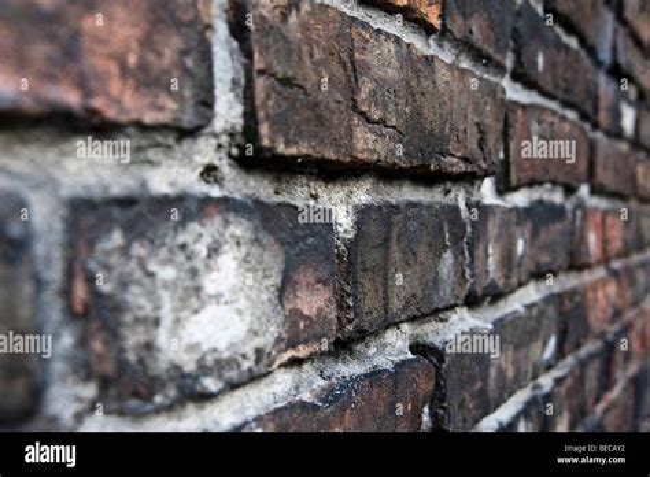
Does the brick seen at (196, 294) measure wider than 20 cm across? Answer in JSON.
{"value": false}

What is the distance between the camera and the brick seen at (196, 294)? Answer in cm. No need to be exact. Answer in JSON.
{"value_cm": 44}

